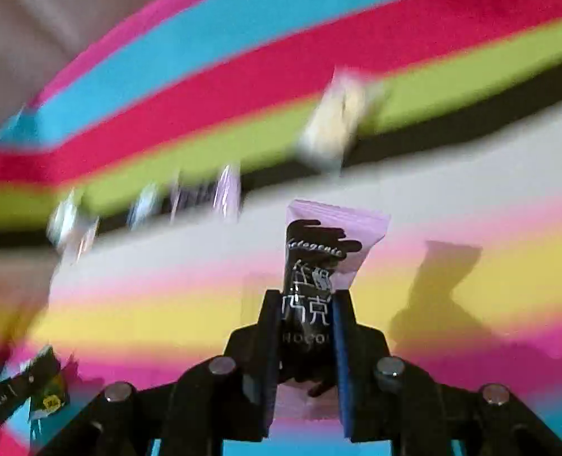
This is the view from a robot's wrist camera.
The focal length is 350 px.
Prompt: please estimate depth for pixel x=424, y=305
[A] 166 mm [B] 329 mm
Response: A

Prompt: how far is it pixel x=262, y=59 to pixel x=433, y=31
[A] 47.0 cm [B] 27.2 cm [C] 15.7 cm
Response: C

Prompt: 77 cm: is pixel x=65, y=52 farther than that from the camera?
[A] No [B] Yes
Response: A

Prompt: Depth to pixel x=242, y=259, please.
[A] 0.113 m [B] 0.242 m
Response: B

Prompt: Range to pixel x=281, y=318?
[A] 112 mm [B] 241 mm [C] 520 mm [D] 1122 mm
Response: A

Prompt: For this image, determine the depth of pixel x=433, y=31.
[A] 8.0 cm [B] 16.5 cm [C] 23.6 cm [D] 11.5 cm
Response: C

